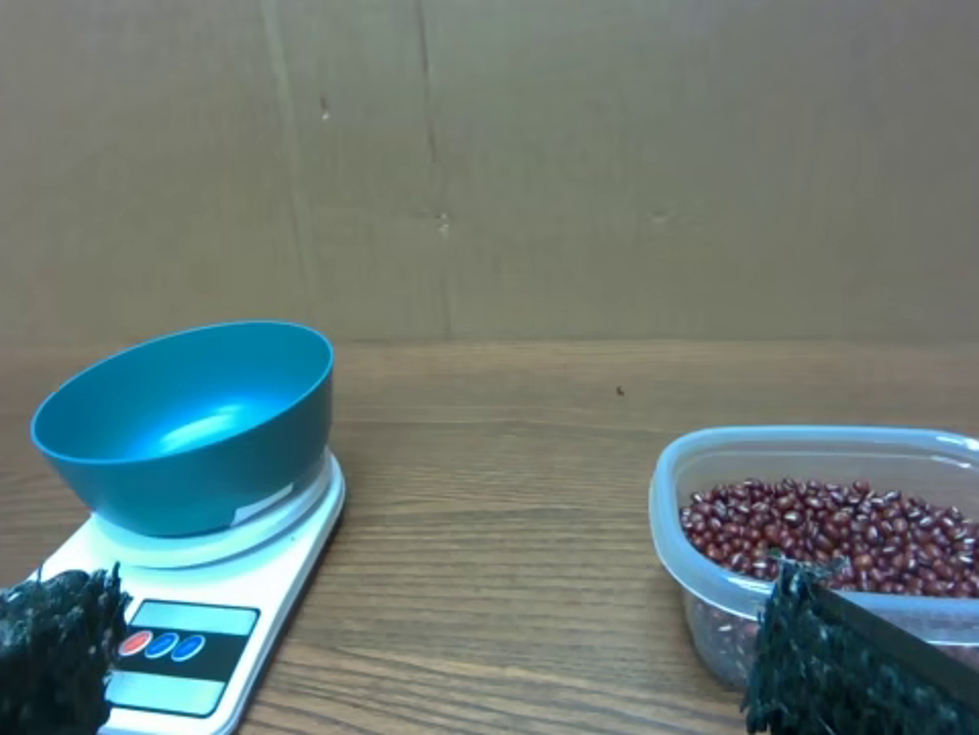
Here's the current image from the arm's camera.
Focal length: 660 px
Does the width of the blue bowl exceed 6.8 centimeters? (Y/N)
Y
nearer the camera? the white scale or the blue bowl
the white scale
